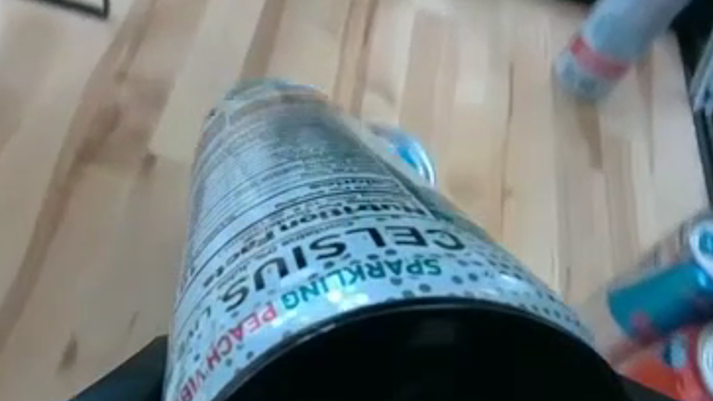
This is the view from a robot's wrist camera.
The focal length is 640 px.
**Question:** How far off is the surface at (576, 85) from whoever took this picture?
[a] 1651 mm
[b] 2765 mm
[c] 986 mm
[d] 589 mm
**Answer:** [d]

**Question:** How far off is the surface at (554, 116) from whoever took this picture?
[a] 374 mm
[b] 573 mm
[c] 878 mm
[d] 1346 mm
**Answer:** [b]

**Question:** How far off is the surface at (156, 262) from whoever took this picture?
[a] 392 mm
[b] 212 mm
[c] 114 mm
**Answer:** [a]

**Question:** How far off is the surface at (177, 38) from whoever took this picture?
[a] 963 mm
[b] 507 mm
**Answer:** [b]

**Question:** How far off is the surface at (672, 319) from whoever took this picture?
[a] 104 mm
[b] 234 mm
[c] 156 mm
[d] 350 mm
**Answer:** [d]

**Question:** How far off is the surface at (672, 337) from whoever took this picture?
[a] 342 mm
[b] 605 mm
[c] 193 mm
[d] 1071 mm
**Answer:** [a]

